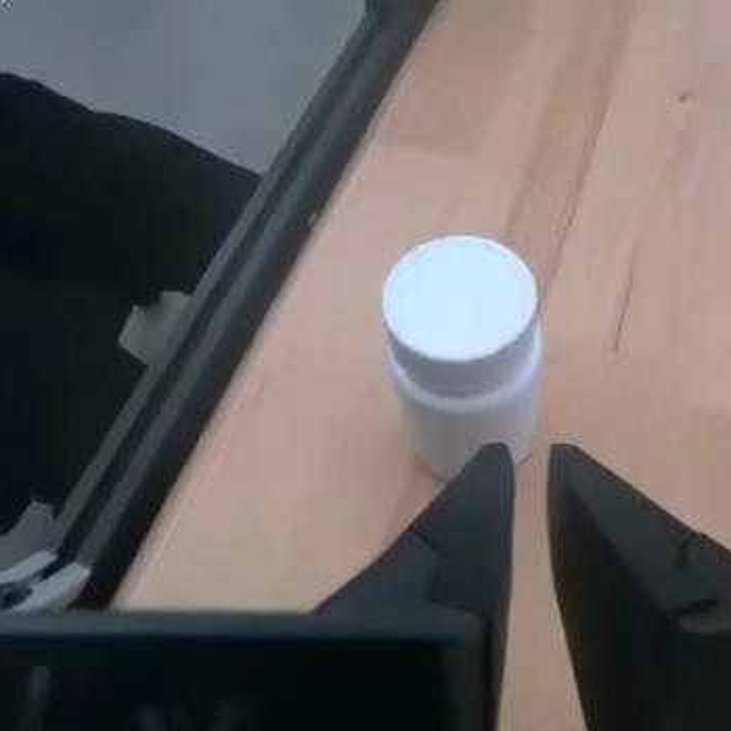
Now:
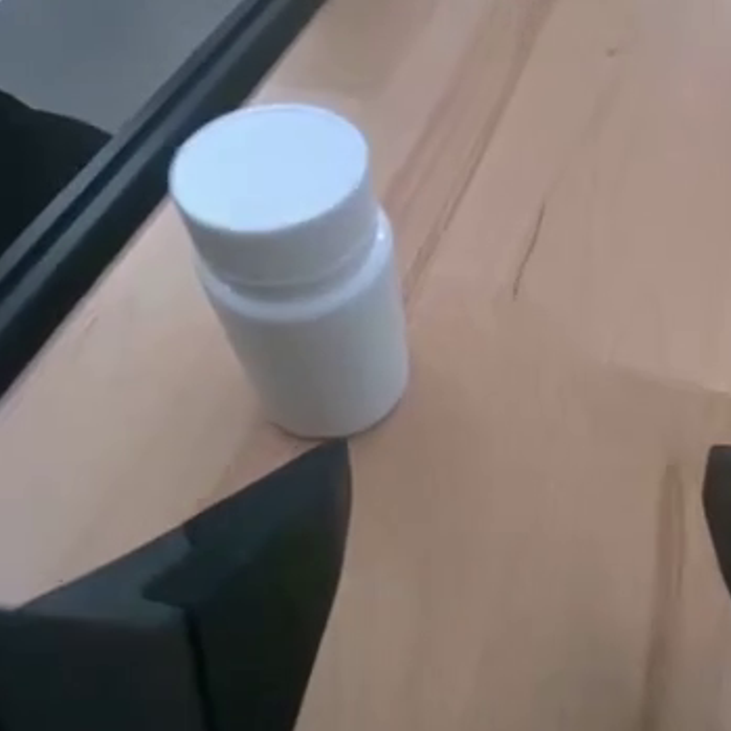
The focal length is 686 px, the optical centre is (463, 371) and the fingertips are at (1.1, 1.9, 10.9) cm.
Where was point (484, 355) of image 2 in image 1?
[594, 406]
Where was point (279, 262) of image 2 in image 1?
[464, 377]
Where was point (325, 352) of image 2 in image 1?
[486, 432]
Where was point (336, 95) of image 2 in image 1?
[435, 153]
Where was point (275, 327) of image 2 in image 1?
[449, 415]
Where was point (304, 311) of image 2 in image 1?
[475, 405]
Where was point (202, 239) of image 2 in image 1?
[402, 354]
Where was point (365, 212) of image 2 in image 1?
[529, 337]
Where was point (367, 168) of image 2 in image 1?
[533, 304]
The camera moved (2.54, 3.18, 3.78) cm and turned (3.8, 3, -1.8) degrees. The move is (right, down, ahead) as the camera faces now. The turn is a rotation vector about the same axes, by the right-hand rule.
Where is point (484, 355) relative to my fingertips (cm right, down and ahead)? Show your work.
In image 1: (594, 406)
Lens distortion: small
With the camera's turn undone = (594, 406) rotated by (-3.8, -3, 1.8) degrees = (556, 455)
Shift in y = 455 − 355 = 100 px
Pixels from centre = 455 − 371 = 84 px
Depth = (focal length × move down − pixels from centre × move ahead) ÷ shift = (686 × 3.18 − 84 × 3.78) ÷ 100 = (2181.48 − 317.52) ÷ 100 = 1863.96 ÷ 100 = 18.6 cm
Right of the camera = (x − centre x) × depth ÷ focal length = (484 − 463) × 18.6 ÷ 686 = 0.6 cm
Down from the camera = (y − centre y) × depth ÷ focal length = (355 − 371) × 18.6 ÷ 686 = -0.4 cm
Offset = (right, down, depth) − fingertips = (0.6, -0.4, 18.6) − (1.1, 1.9, 10.9) = (-0.5, -2.3, 7.7) cm
Would closing now pinch that exact spot? no
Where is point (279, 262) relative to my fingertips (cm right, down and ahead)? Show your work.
In image 1: (464, 377)
Lens distortion: small
With the camera's turn undone = (464, 377) rotated by (-3.8, -3, 1.8) degrees = (427, 422)
Shift in y = 422 − 262 = 160 px
Pixels from centre = 422 − 371 = 51 px
Depth = (focal length × move down − pixels from centre × move ahead) ÷ shift = (686 × 3.18 − 51 × 3.78) ÷ 160 = (2181.48 − 192.78) ÷ 160 = 1988.7 ÷ 160 = 12.4 cm
Right of the camera = (x − centre x) × depth ÷ focal length = (279 − 463) × 12.4 ÷ 686 = -3.3 cm
Down from the camera = (y − centre y) × depth ÷ focal length = (262 − 371) × 12.4 ÷ 686 = -2.0 cm
Offset = (right, down, depth) − fingertips = (-3.3, -2.0, 12.4) − (1.1, 1.9, 10.9) = (-4.4, -3.9, 1.5) cm
Would closing now pinch that exact spot? no
